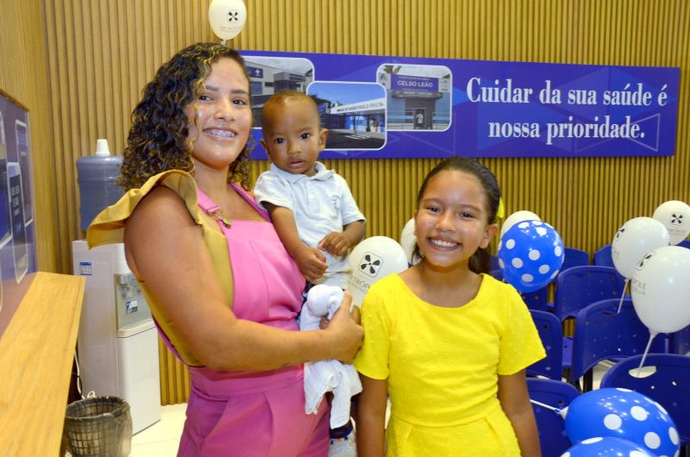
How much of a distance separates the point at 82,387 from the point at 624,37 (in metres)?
5.77

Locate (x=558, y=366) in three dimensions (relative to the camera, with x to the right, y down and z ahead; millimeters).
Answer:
(1072, 695, 2943)

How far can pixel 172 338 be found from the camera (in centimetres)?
136

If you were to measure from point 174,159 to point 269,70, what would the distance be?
132 inches

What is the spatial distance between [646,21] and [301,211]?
5393mm

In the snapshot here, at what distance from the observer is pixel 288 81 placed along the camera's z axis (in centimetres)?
461

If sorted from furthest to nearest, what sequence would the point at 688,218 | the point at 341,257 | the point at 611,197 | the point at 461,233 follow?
1. the point at 611,197
2. the point at 688,218
3. the point at 341,257
4. the point at 461,233

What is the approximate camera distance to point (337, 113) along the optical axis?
480 centimetres

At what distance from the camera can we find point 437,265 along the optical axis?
1675mm

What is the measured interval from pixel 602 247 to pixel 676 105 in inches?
69.2

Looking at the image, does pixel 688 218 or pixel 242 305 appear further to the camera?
pixel 688 218

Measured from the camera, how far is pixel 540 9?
5.51 metres

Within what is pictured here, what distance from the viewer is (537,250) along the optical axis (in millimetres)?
3336

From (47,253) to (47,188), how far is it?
0.49 metres

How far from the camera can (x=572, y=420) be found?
1.93m

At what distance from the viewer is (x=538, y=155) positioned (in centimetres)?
554

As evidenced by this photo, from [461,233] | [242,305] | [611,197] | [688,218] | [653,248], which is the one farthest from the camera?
[611,197]

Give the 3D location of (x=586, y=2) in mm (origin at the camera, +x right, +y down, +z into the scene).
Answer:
(2333, -2183, 5652)

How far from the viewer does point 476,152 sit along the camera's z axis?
5293mm

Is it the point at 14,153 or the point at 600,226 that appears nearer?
the point at 14,153

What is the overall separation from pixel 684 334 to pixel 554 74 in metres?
2.90

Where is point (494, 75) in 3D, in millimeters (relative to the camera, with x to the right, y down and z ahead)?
(1346, -1377, 5273)

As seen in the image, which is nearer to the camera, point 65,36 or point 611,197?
point 65,36
